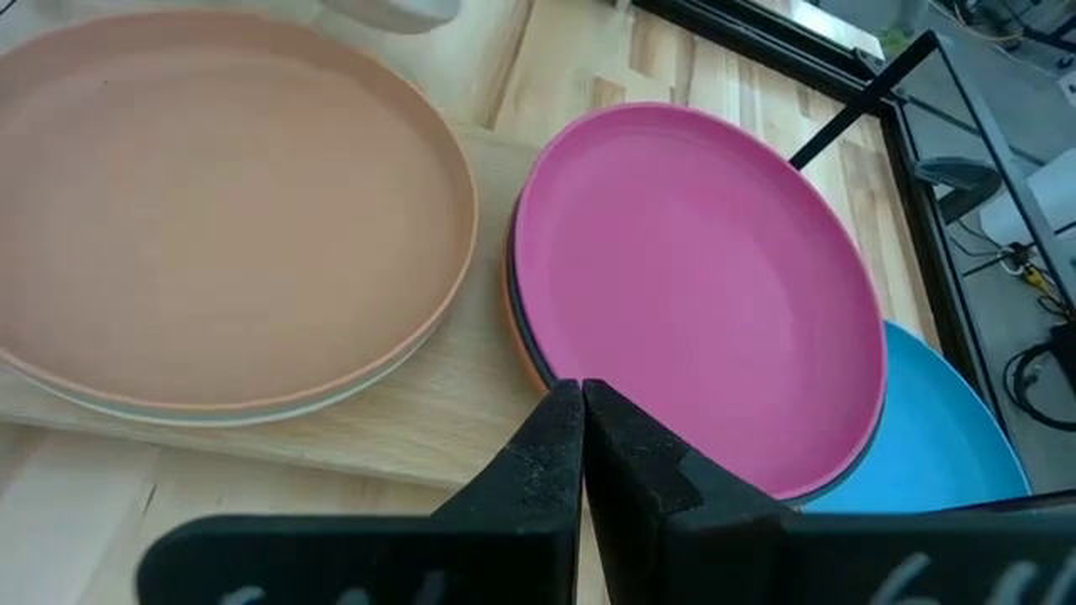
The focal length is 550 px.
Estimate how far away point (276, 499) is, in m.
0.23
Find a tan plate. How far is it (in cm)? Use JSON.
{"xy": [241, 202], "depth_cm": 24.1}
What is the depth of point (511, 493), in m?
0.06
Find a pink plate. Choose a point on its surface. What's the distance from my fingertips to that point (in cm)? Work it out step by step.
Where the fingertips would meet: pixel (589, 398), depth ≈ 10.9 cm
Pink plate: pixel (696, 293), depth ≈ 27.0 cm
Ahead = object depth − fingertip depth = 27.0 − 10.9 = 16.1 cm
Right of the fingertips ≈ 6.9 cm
Down from the fingertips ≈ -2.4 cm
Total distance = √(ahead² + right² + down²) = √(16.1² + 6.9² + (-2.4)²) = 17.7 cm
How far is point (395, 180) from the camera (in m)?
0.27
